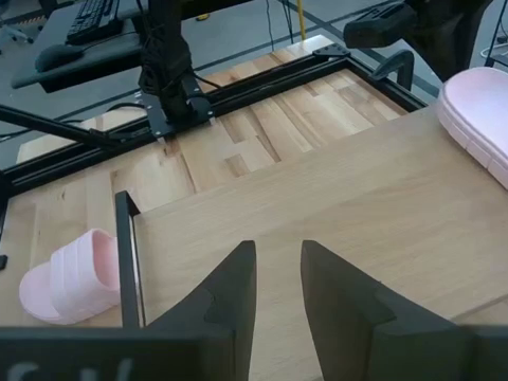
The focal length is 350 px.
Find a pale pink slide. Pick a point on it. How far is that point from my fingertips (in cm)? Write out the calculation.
Where the fingertips would meet: at (285, 252), depth ≈ 10.9 cm
Pale pink slide: at (70, 285), depth ≈ 41.9 cm
Ahead = object depth - fingertip depth = 41.9 - 10.9 = 31.0 cm
Right of the fingertips ≈ -23.2 cm
Down from the fingertips ≈ 9.4 cm
Total distance = √(ahead² + right² + down²) = √(31.0² + (-23.2)² + 9.4²) = 39.8 cm
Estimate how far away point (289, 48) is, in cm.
83.3
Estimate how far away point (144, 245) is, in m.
0.31
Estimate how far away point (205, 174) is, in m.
0.59
